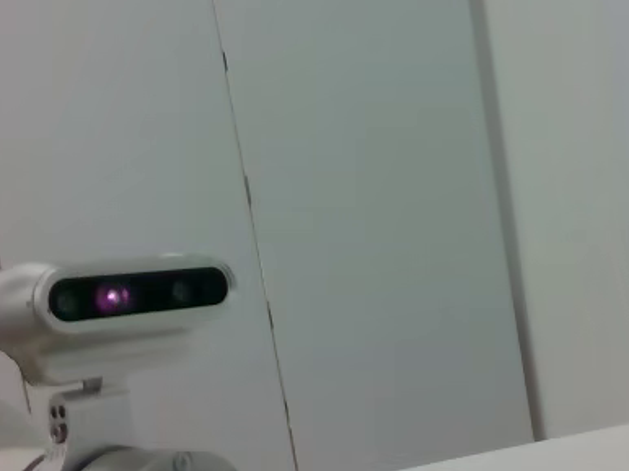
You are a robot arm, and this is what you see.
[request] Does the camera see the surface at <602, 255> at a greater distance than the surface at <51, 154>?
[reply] Nope.
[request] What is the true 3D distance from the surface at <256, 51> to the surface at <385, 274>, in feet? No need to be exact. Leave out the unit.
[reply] 1
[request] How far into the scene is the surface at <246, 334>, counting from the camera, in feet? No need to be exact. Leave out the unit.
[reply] 5
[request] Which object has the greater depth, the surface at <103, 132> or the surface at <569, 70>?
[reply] surface at <103, 132>
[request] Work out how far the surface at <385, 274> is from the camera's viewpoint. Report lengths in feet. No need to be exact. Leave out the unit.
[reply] 5
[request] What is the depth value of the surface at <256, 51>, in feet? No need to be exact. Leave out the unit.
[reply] 4
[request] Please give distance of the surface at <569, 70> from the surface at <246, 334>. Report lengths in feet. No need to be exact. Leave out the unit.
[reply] 2
